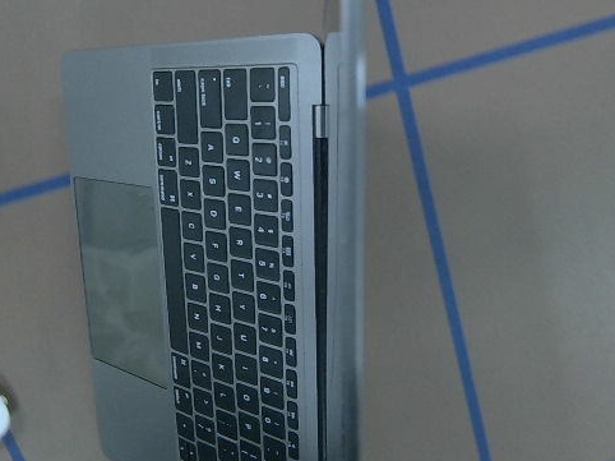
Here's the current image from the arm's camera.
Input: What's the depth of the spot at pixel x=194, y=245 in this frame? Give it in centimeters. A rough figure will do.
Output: Its depth is about 34 centimetres.
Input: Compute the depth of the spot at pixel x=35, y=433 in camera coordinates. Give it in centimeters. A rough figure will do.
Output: It's roughly 52 centimetres from the lens.
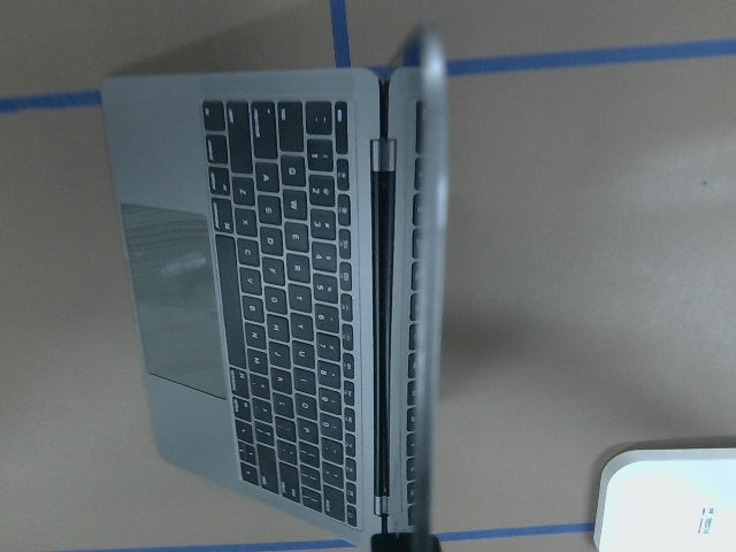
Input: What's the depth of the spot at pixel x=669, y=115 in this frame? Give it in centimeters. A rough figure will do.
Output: Its depth is about 36 centimetres.
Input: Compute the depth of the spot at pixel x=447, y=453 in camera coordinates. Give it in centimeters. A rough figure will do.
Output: It's roughly 45 centimetres from the lens.
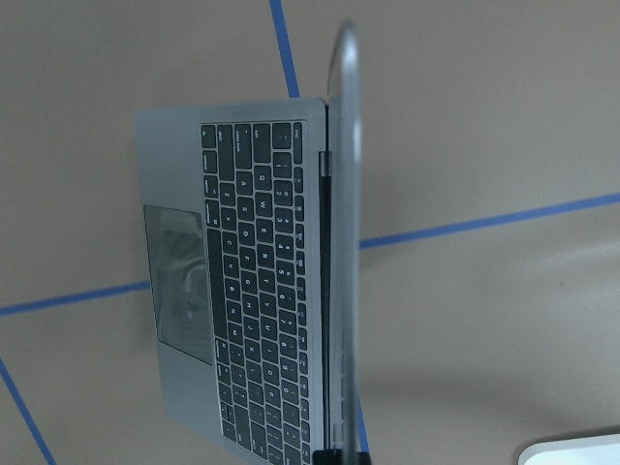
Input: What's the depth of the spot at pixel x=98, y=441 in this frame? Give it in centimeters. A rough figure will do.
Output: Its depth is about 57 centimetres.
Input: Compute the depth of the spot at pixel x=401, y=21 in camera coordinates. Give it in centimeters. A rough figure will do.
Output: It's roughly 41 centimetres from the lens.
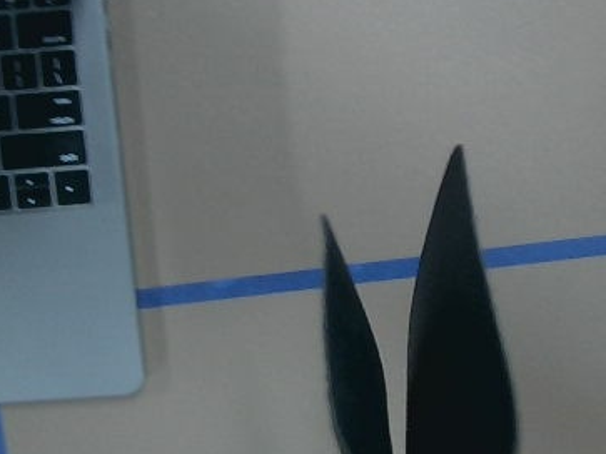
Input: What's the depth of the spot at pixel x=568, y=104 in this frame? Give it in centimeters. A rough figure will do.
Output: Its depth is about 36 centimetres.
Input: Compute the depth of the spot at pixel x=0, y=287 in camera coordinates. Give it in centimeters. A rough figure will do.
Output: It's roughly 39 centimetres from the lens.
